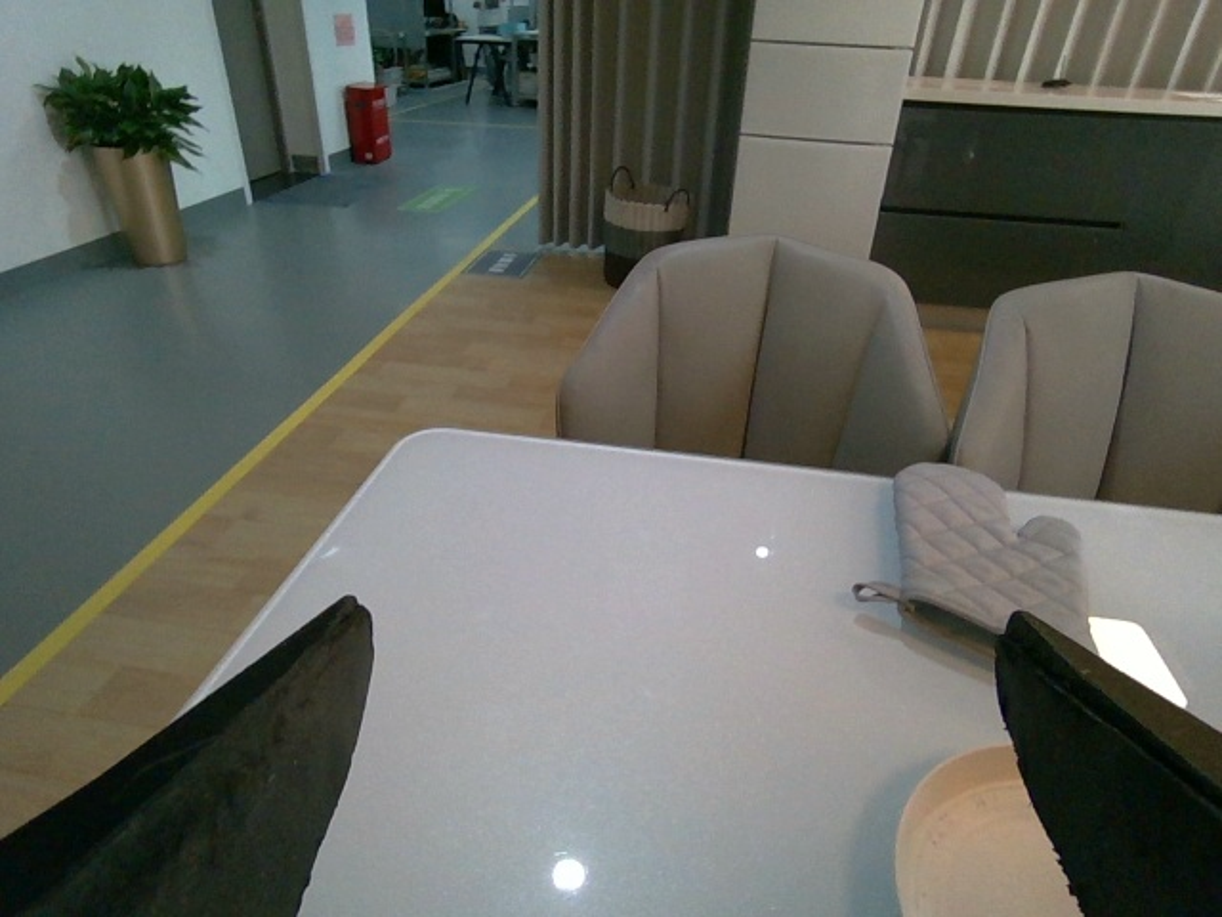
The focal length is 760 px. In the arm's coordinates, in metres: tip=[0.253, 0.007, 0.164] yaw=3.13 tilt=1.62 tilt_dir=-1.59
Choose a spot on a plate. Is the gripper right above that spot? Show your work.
Plate: pixel (974, 849)
Spot straight below the gripper: below the image
Error right in the image ≈ 0.213 m
Error up in the image ≈ 0.203 m
Image right, in the arm's axes = (cos(yaw), sin(yaw)) = (cos(3.13), sin(3.13)) = (-1.000, 0.012)
Image up, in the arm's axes = (-sin(yaw), cos(yaw)) = (-0.012, -1.000)
Move = error right × image right + error up × image up = 0.213 × (-1.000, 0.012) + 0.203 × (-0.012, -1.000) = (-0.215, -0.200) m
Target = tip + move = (0.253, 0.007) + (-0.215, -0.200) = (0.038, -0.193) m
Distance to move = √((-0.215)² + (-0.200)²) = 0.294 m
Lined up (within 0.02 m)? 0.294 ≥ 0.02, so no
